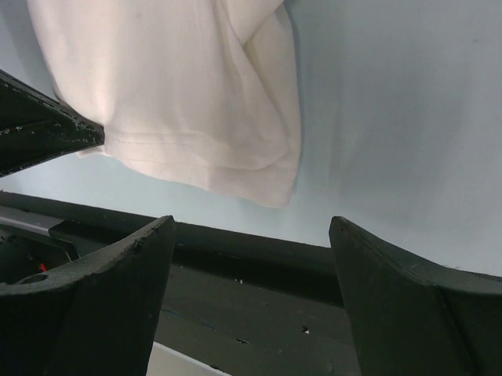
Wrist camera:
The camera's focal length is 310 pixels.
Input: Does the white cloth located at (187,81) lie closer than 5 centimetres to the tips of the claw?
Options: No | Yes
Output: No
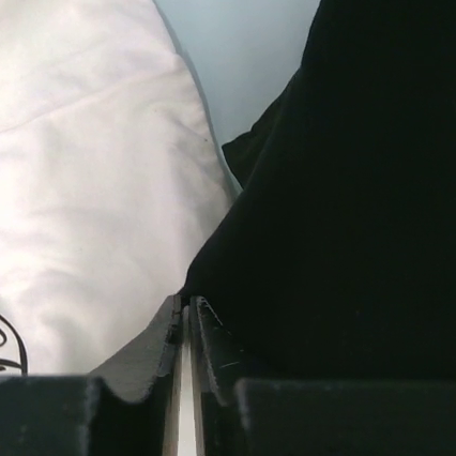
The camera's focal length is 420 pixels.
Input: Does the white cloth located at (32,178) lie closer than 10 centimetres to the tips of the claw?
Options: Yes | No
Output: No
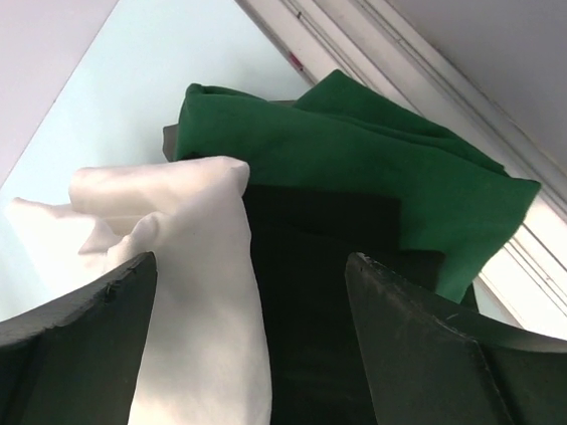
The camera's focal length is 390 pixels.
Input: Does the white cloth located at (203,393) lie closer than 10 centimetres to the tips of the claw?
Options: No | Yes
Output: Yes
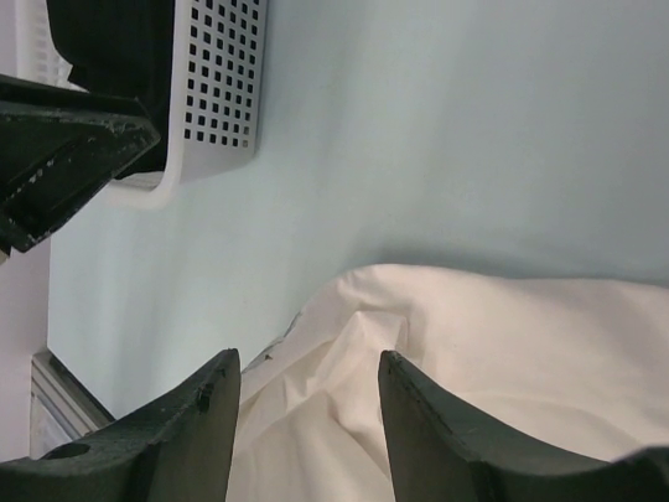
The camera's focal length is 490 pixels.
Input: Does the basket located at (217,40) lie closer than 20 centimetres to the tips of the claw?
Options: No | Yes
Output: No
